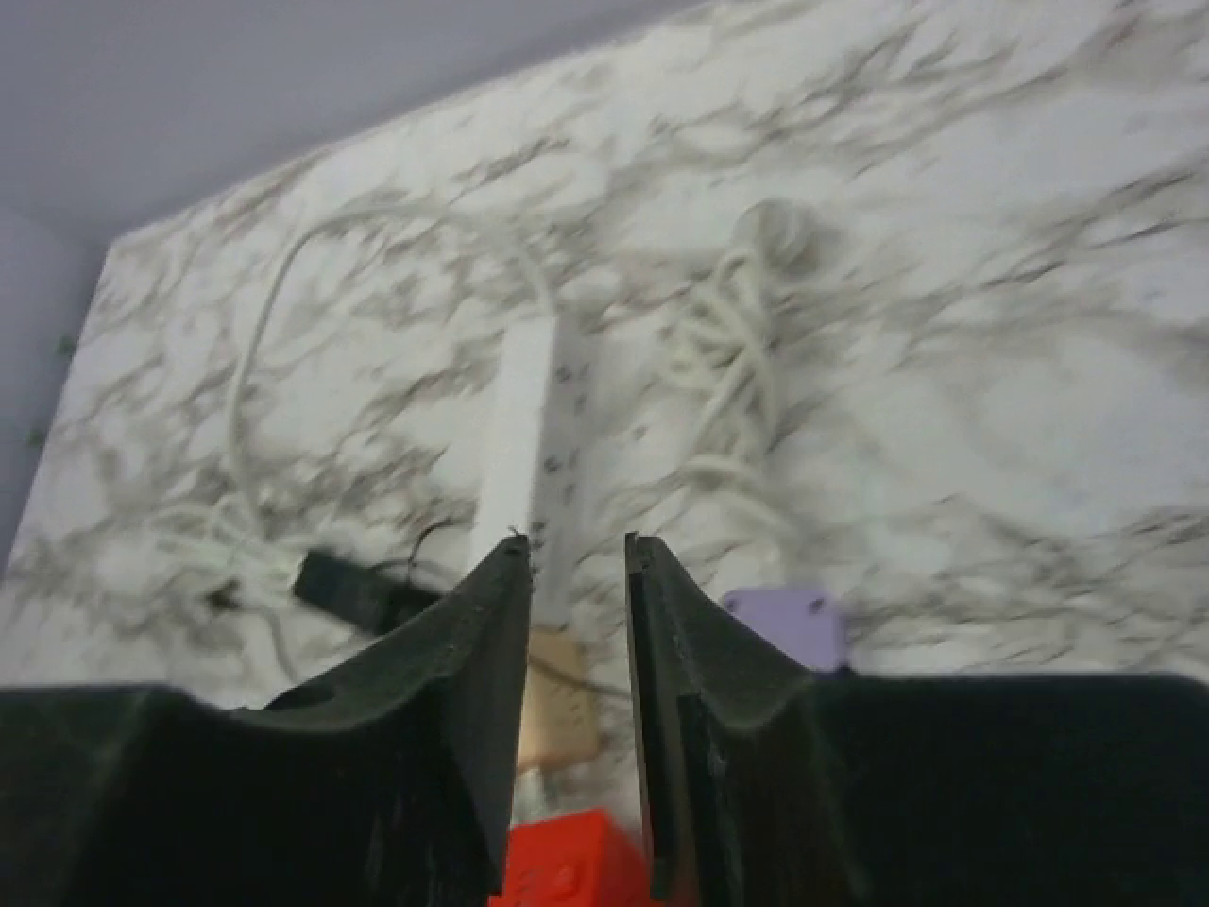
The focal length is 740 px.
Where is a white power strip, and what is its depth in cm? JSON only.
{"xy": [539, 429], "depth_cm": 36.5}
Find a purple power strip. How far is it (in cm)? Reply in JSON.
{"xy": [800, 622], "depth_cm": 29.4}
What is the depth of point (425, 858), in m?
0.078
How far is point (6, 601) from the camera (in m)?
0.658
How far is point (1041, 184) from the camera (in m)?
0.333
